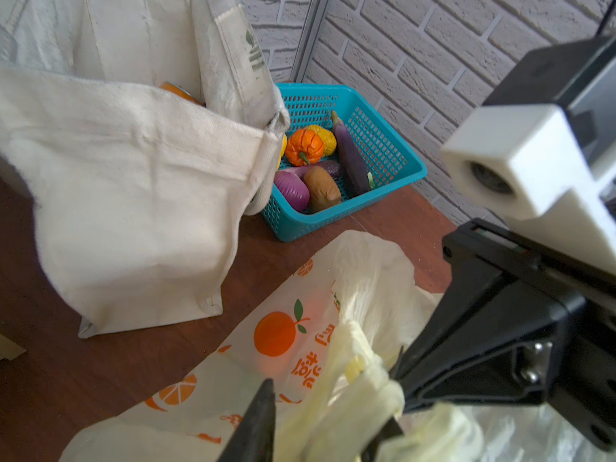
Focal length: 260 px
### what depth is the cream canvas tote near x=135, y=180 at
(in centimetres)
about 16 cm

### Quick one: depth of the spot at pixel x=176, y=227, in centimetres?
about 19 cm

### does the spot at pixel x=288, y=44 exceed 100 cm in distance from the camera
no

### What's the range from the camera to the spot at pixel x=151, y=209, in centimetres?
about 18 cm

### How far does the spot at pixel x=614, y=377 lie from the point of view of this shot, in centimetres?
about 10 cm

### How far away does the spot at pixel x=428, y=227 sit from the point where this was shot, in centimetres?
about 59 cm

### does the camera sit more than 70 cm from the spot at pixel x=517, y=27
no

